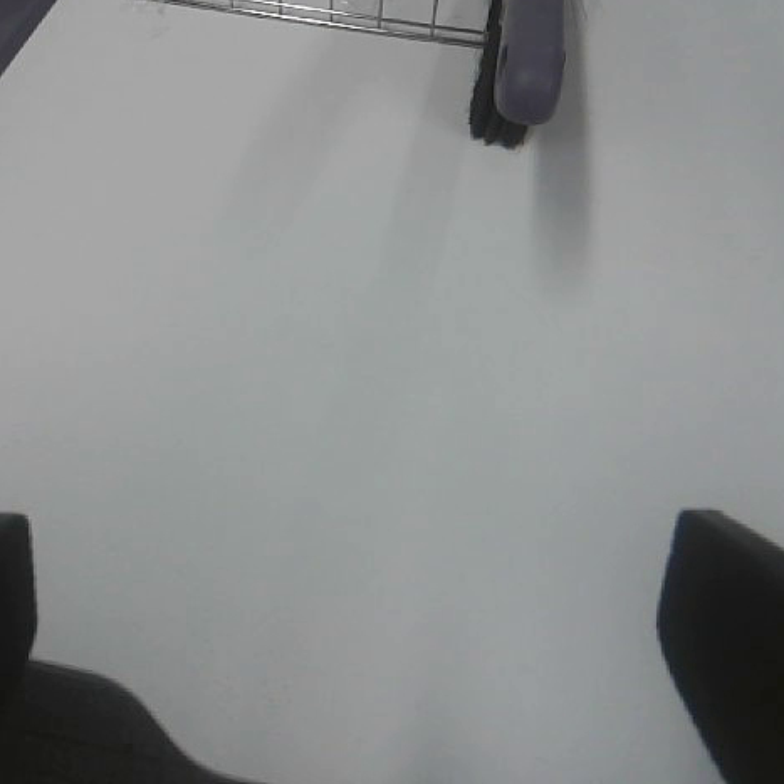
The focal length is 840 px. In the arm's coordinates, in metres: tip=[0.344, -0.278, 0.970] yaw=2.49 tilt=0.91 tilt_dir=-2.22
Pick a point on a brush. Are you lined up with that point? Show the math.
Brush: at (526, 54)
Going straight down, the gripper lands at: (339, 754)
Offset right in the image ≈ 0.080 m
Offset up in the image ≈ 0.257 m
Image right, in the arm's axes = (cos(yaw), sin(yaw)) = (cos(2.49), sin(2.49)) = (-0.795, 0.606)
Image up, in the arm's axes = (-sin(yaw), cos(yaw)) = (-0.606, -0.795)
Move = offset right * image right + offset up * image up = 0.080 * (-0.795, 0.606) + 0.257 * (-0.606, -0.795) = (-0.219, -0.156) m
Target = tip + move = (0.344, -0.278) + (-0.219, -0.156) = (0.125, -0.434) m
Length of the move = sqrt((-0.219)^2 + (-0.156)^2) = 0.269 m
Lined up (within 0.02 m)? 0.269 >= 0.02, so no
